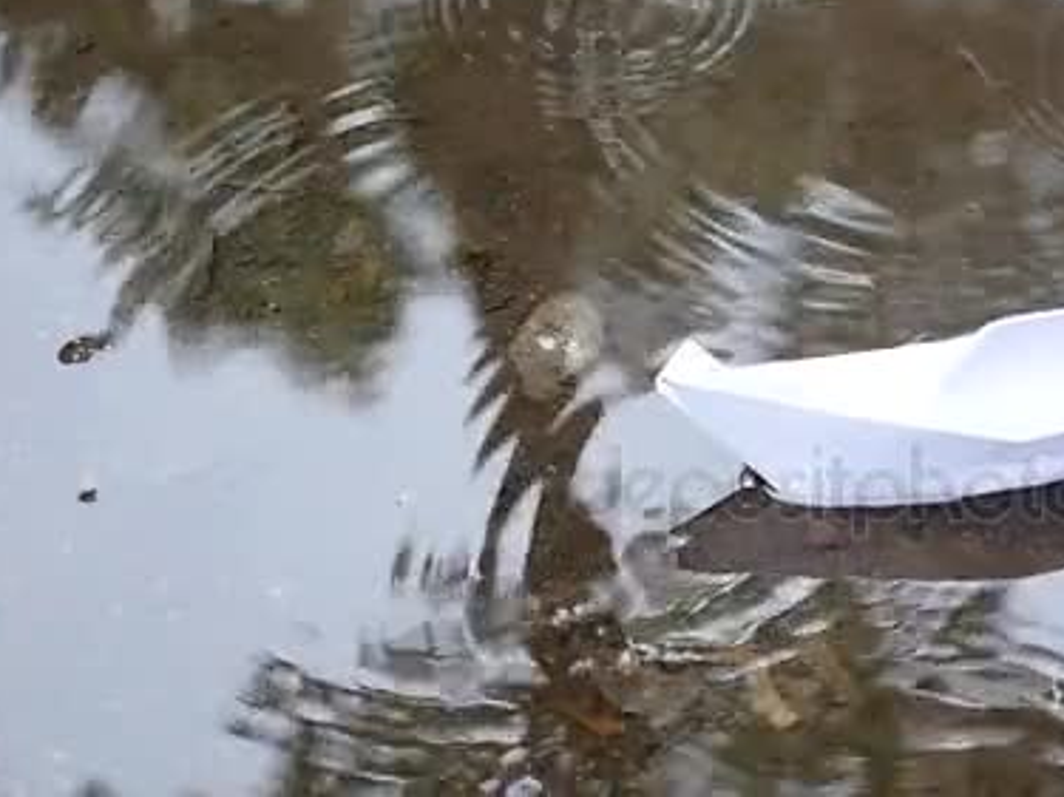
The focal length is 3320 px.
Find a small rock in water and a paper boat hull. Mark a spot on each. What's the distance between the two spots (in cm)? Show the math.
Small rock in water: at (557, 344), depth ≈ 96.1 cm
Paper boat hull: at (1008, 392), depth ≈ 91.3 cm
Difference in the image plane ≈ 12.9 cm
Depth difference = 96.1 - 91.3 = 4.8 cm
Distance = √(difference in the image plane² + depth difference²) = √(12.9² + 4.8²) = 13.8 cm
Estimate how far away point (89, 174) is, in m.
1.01
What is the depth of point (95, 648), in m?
0.92
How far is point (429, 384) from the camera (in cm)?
95.9
